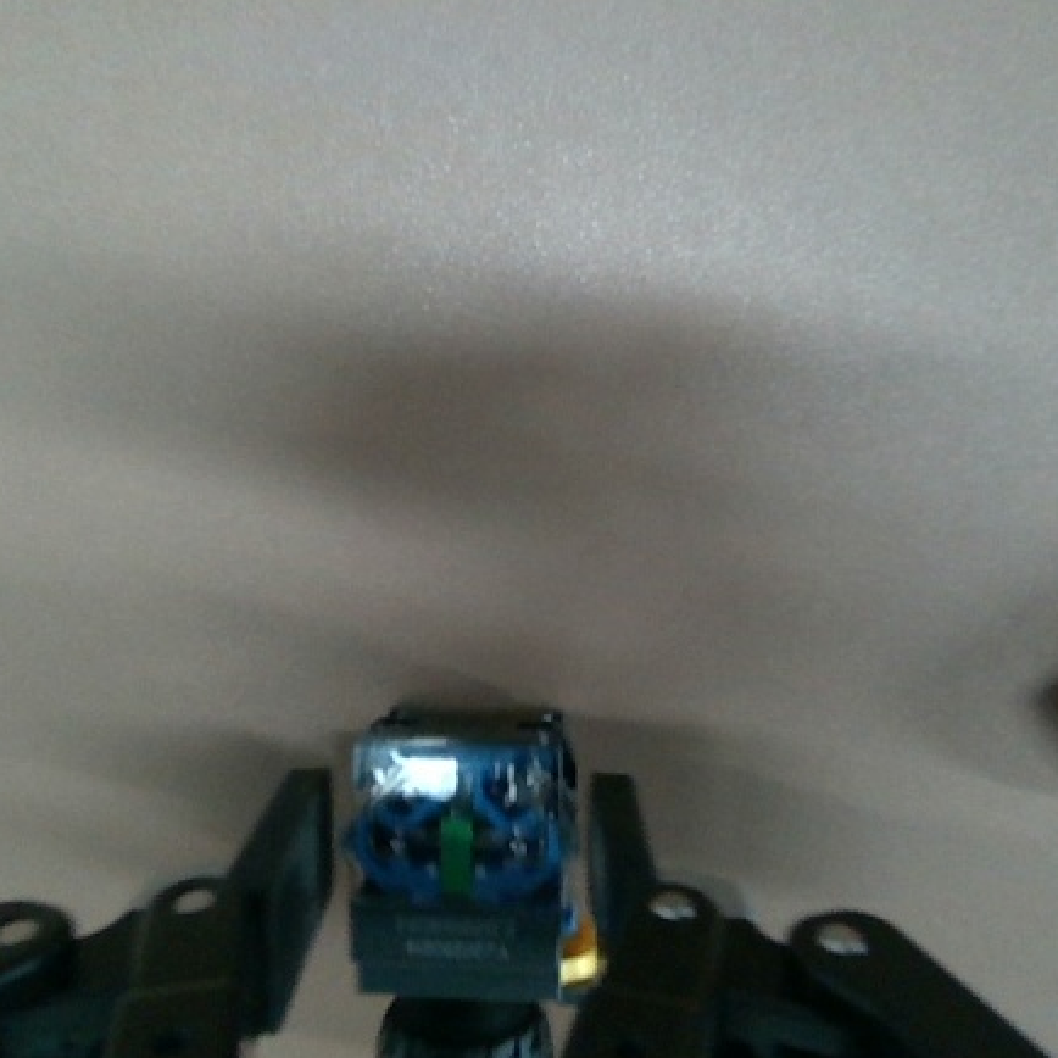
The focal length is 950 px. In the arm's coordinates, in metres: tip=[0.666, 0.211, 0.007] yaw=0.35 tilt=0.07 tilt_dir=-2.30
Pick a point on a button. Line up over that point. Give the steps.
Button: pixel (459, 832)
Spot straight below the gripper: (463, 827)
Offset right in the image: about 0.002 m
Offset up in the image: about 0.008 m
Image right, in the arm's axes = (cos(yaw), sin(yaw)) = (cos(0.35), sin(0.35)) = (0.939, 0.343)
Image up, in the arm's axes = (-sin(yaw), cos(yaw)) = (-0.343, 0.939)
Move = offset right * image right + offset up * image up = 0.002 * (0.939, 0.343) + 0.008 * (-0.343, 0.939) = (-0.001, 0.008) m
New position = tip + move = (0.666, 0.211) + (-0.001, 0.008) = (0.665, 0.219) m
Length of the move = sqrt((-0.001)^2 + 0.008^2) = 0.008 m
Already lined up (within 0.02 m)? 0.008 < 0.02, so yes
